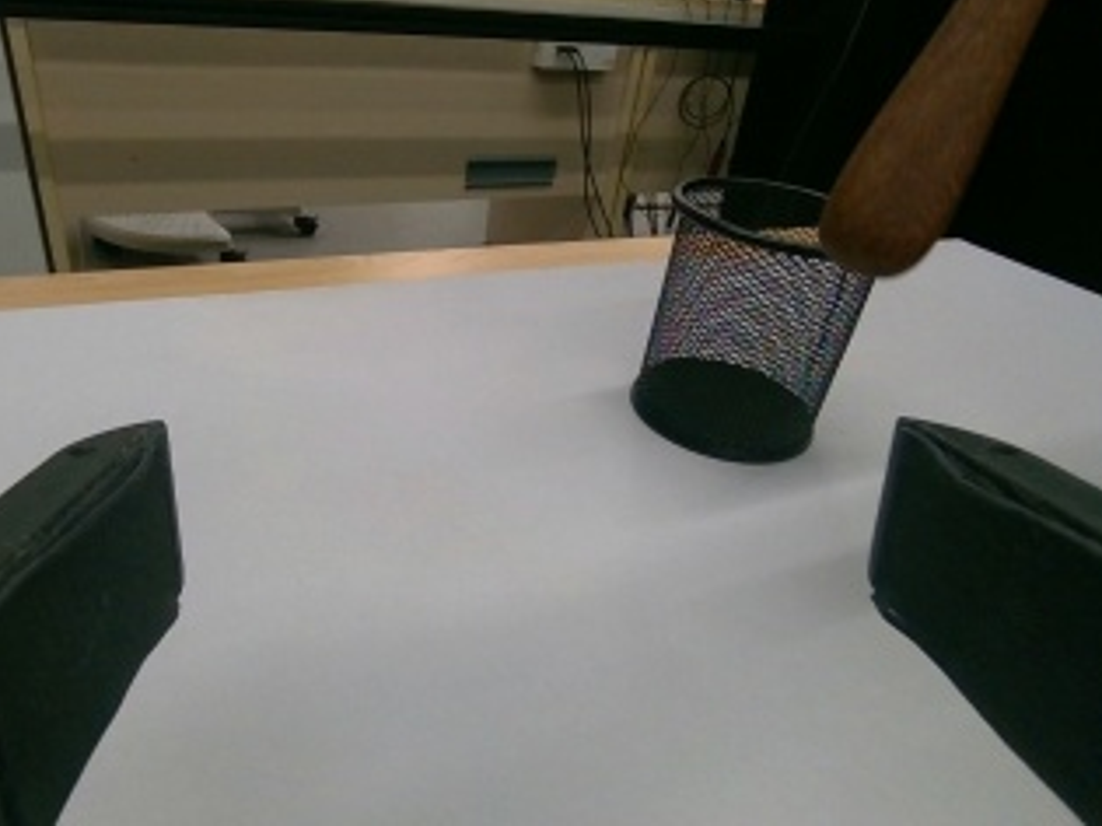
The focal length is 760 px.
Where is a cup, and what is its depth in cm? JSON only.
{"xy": [757, 302], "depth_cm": 28.9}
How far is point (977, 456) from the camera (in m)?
0.079
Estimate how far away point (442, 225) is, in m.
2.305
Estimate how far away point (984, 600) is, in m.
0.077
